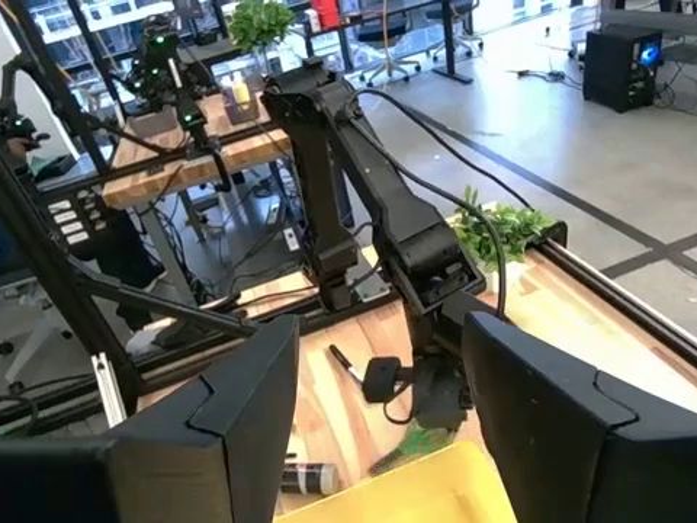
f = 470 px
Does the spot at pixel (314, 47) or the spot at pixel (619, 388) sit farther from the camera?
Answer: spot at pixel (314, 47)
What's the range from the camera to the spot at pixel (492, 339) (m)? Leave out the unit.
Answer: 0.10
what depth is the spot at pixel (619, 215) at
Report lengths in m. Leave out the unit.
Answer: 2.36
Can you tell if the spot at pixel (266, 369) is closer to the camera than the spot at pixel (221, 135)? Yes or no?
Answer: yes
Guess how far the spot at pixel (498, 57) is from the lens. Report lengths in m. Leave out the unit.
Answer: 4.93
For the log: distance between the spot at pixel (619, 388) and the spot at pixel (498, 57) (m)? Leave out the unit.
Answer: 5.53
